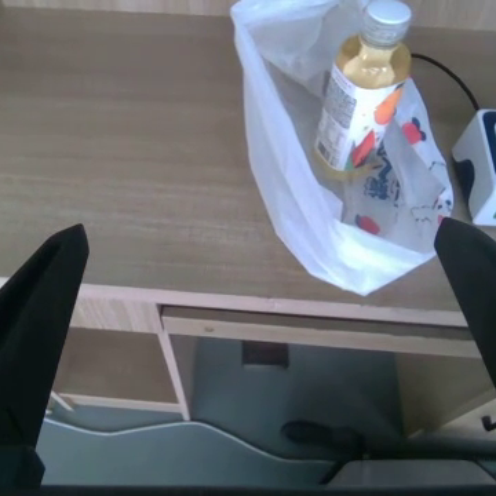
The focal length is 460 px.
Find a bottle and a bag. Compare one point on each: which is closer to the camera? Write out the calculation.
Bottle: pixel (372, 62), depth ≈ 39.5 cm
Bag: pixel (360, 252), depth ≈ 35.5 cm
Compare the depths: 35.5 < 39.5
Closer: bag
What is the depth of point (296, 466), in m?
0.98
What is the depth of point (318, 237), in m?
0.37
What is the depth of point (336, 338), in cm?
53.3
